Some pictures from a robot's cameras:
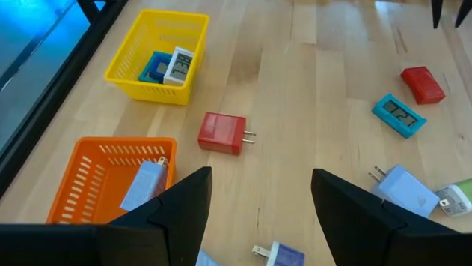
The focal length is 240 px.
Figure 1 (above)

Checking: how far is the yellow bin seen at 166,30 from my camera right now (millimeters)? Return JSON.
{"value_mm": 411}
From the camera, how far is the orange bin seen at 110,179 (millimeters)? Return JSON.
{"value_mm": 306}
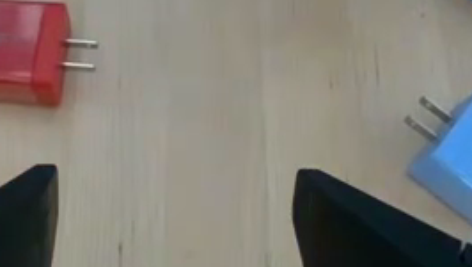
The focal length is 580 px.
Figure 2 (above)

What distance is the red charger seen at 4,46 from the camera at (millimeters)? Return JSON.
{"value_mm": 252}
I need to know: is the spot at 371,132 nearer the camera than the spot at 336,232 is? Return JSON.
{"value": false}
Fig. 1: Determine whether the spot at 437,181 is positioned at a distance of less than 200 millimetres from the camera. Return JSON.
{"value": false}
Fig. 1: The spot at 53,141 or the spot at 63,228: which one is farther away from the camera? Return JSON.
{"value": "spot at 53,141"}
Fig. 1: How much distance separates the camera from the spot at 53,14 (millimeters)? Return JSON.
{"value_mm": 1828}
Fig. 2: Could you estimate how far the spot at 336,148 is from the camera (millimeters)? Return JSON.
{"value_mm": 290}
